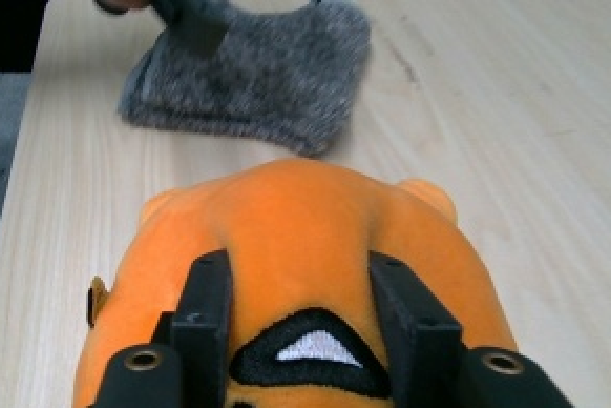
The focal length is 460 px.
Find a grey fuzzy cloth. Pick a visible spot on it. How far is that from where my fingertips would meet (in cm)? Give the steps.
Where the fingertips would meet: at (285, 279), depth ≈ 11.2 cm
Grey fuzzy cloth: at (267, 72), depth ≈ 26.1 cm
Ahead = object depth - fingertip depth = 26.1 - 11.2 = 14.9 cm
Right of the fingertips ≈ 0.2 cm
Down from the fingertips ≈ -10.9 cm
Straight-line distance = √(ahead² + right² + down²) = √(14.9² + 0.2² + (-10.9)²) = 18.5 cm
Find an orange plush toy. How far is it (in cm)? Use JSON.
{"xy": [309, 261], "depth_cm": 8.6}
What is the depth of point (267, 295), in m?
0.08
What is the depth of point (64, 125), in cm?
29.4
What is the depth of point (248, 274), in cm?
8.8
